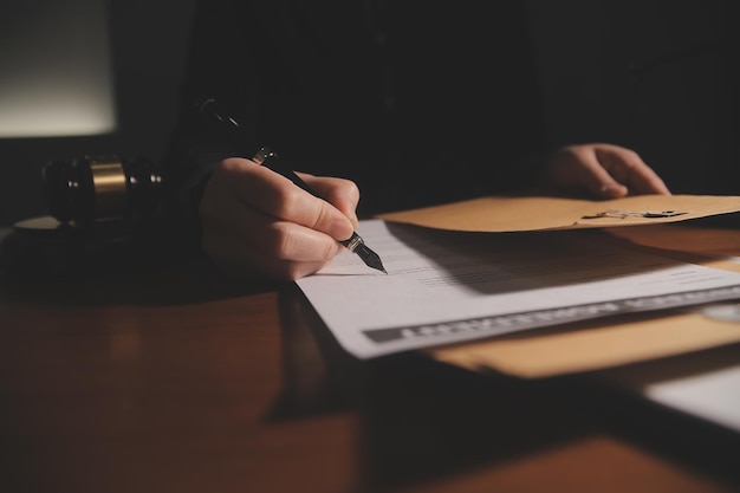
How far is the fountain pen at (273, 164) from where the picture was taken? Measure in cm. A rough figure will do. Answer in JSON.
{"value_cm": 42}

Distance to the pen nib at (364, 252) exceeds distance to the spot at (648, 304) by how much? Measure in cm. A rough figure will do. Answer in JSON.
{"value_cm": 9}

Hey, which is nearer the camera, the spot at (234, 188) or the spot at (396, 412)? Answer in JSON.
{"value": "spot at (396, 412)"}

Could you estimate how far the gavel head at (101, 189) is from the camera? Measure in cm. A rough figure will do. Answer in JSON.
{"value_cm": 44}

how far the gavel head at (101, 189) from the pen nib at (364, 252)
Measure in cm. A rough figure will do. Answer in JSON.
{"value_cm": 18}

